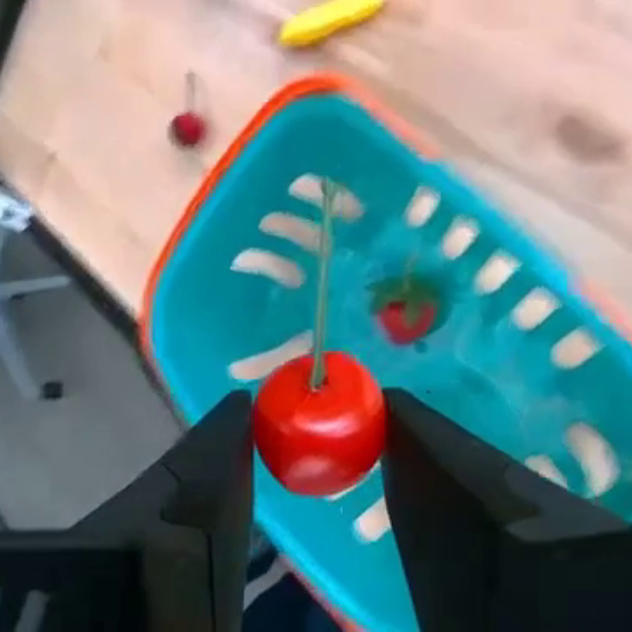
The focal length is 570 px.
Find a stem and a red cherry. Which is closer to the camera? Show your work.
Stem: at (325, 183), depth: about 30.5 cm
Red cherry: at (318, 427), depth: about 9.2 cm
Comparison: 9.2 < 30.5
Closer to the camera: red cherry
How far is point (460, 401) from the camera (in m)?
0.307
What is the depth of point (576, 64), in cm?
27.1
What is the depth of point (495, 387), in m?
0.298
